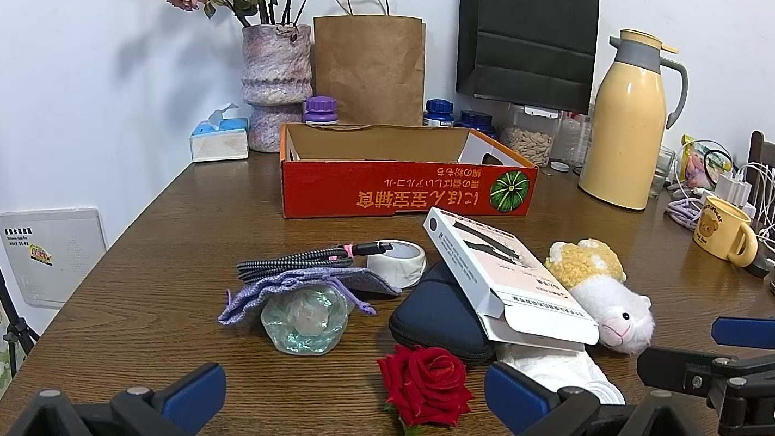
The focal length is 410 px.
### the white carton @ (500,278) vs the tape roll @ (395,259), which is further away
I'd go with the tape roll.

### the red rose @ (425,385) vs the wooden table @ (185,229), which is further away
I'd go with the wooden table.

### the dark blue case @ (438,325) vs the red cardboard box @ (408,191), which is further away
I'd go with the red cardboard box.

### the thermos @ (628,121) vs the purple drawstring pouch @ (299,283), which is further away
I'd go with the thermos.

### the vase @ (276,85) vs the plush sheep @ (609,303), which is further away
I'd go with the vase.

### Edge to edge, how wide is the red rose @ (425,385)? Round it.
My estimate is 5 centimetres.

